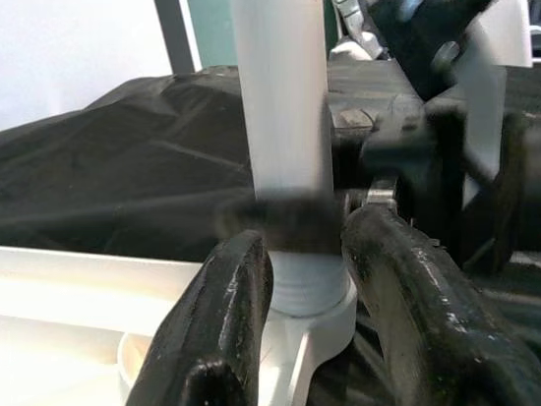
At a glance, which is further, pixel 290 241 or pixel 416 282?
pixel 290 241

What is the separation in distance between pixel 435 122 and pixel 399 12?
0.04 metres

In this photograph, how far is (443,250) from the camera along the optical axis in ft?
0.25

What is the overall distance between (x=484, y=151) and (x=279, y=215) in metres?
0.08

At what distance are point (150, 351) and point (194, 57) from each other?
881 mm

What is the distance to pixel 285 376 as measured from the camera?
17.7 centimetres

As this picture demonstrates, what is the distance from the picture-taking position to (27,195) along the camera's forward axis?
0.38 m

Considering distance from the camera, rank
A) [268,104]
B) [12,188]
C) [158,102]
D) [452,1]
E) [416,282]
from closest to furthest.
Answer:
[416,282] < [452,1] < [268,104] < [12,188] < [158,102]

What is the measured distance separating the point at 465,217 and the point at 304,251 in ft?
0.21

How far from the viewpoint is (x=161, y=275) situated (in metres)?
0.22

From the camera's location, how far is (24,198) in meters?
0.37

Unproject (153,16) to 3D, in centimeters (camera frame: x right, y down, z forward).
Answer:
(-23.2, -37.3, 77.8)

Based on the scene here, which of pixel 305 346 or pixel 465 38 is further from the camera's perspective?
pixel 305 346

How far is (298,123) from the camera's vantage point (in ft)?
0.49

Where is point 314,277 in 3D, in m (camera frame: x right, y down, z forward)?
(0.019, 0.033, 0.175)

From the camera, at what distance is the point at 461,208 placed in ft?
0.46

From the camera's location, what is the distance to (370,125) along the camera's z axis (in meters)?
0.16

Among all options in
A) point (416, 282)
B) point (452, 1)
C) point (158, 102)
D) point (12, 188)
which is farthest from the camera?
point (158, 102)

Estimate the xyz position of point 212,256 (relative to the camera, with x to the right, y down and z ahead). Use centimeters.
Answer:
(-1.2, 1.1, 8.3)

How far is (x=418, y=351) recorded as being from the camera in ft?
0.20

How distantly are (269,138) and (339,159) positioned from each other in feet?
0.10

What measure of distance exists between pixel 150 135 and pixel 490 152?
38.8cm

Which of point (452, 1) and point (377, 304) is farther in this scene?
point (452, 1)
